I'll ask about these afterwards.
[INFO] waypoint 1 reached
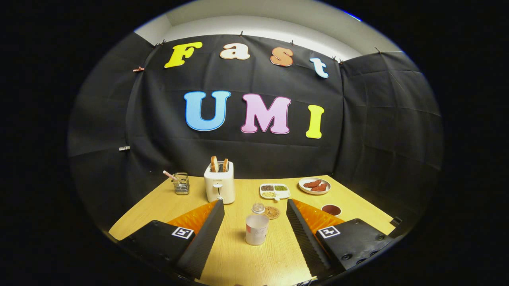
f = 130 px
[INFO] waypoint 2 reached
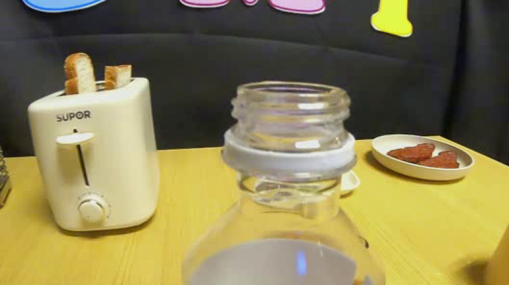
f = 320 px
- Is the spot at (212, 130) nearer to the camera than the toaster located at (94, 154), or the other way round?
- the toaster located at (94, 154)
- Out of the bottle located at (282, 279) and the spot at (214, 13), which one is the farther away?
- the spot at (214, 13)
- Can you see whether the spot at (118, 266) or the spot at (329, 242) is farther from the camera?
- the spot at (118, 266)
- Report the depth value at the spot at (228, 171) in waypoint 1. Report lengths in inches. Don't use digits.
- twenty-one inches
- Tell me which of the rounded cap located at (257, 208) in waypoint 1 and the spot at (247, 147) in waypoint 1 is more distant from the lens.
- the spot at (247, 147) in waypoint 1
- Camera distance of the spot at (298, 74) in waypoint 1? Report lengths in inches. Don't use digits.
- thirty-four inches
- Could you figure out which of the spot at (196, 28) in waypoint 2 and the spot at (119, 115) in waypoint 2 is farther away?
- the spot at (196, 28) in waypoint 2
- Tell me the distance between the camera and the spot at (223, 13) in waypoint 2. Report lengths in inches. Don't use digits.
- twenty-five inches
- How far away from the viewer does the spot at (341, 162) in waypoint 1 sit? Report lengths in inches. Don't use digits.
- forty-two inches
